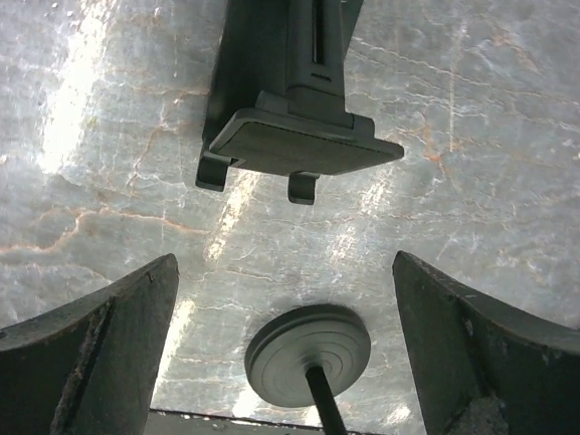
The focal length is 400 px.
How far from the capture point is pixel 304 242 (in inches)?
11.50

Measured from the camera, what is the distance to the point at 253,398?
1.201 ft

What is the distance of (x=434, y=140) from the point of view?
275 millimetres

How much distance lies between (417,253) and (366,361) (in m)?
0.110

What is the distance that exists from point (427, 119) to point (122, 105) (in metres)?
0.193

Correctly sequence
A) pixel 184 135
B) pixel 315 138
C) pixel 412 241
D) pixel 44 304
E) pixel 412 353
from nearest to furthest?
1. pixel 412 353
2. pixel 315 138
3. pixel 184 135
4. pixel 44 304
5. pixel 412 241

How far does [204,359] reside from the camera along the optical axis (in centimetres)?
32.7

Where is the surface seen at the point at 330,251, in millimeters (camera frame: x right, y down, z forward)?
(31, 26, 302)

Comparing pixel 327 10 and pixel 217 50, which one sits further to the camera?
pixel 217 50

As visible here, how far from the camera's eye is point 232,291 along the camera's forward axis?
29.9 cm

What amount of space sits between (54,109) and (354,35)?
172 mm

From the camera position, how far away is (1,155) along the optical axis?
216mm

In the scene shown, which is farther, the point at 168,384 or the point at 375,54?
the point at 168,384

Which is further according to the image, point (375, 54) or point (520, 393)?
point (375, 54)

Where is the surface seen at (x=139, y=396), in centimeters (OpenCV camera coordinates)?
(-4.4, 5.2, 11.3)

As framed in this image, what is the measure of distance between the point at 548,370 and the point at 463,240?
28.7cm

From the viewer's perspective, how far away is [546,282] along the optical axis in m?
0.383

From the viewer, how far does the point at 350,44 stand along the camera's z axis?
0.752ft

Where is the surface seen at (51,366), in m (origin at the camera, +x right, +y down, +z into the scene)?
(-0.044, 0.028, 0.072)

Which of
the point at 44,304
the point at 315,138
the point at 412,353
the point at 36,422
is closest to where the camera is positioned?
the point at 36,422

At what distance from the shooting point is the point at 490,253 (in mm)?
344

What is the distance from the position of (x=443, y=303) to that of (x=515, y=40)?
0.229 meters

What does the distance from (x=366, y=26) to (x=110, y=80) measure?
5.79 inches
